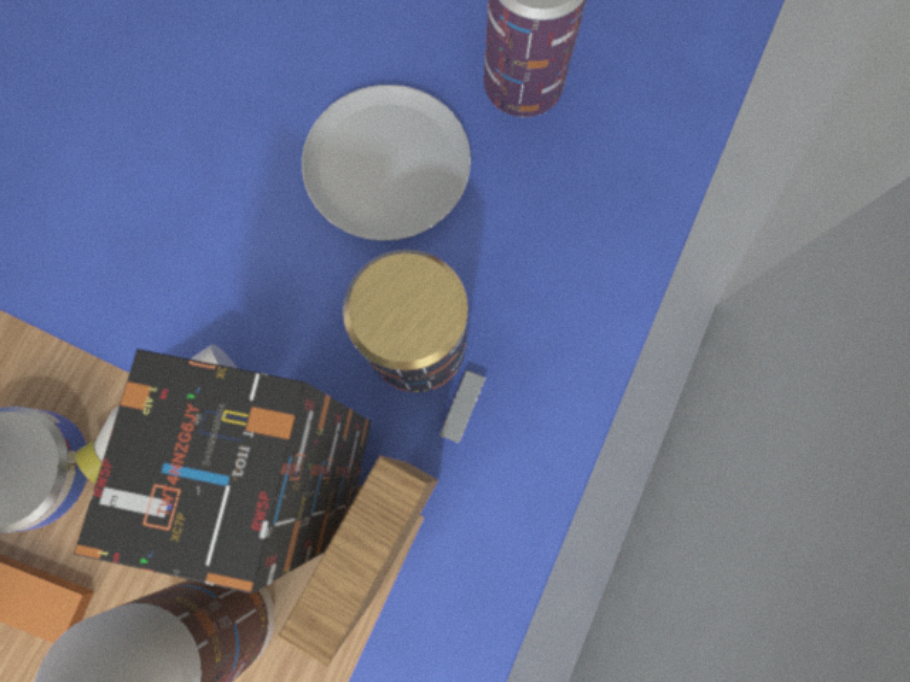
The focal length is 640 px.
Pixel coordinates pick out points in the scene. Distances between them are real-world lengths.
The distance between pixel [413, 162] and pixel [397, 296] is 17.8 centimetres.
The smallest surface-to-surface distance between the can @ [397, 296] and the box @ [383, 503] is 5.1 centimetres.
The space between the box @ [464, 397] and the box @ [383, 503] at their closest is 2.8 centimetres.
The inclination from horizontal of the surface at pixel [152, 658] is 63°.
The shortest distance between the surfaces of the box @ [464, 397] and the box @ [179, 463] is 5.1 centimetres.
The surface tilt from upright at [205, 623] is 0°.
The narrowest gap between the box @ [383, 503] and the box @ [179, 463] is 1.1 centimetres.
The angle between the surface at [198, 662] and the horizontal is 90°.
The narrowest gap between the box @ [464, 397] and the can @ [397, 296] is 0.6 centimetres.
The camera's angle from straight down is 12°.
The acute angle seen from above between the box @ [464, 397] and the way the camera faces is 25°.
